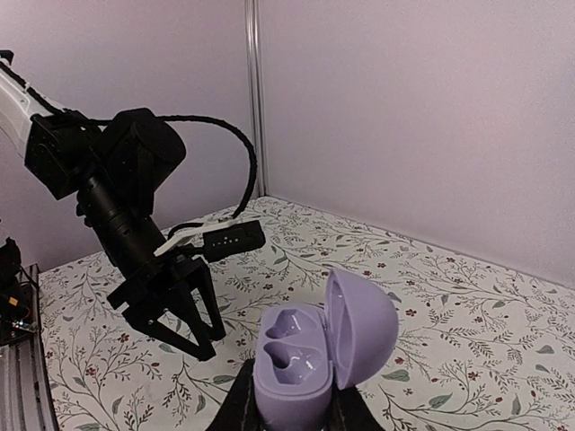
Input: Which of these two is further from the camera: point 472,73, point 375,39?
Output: Point 375,39
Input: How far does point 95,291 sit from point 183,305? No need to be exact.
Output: About 15 in
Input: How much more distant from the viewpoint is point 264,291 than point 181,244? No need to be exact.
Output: About 9 in
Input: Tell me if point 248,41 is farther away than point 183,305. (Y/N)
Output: Y
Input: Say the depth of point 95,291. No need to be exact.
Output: About 19 in
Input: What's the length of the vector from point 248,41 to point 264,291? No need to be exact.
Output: About 30 in
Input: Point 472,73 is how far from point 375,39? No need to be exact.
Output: About 9 in
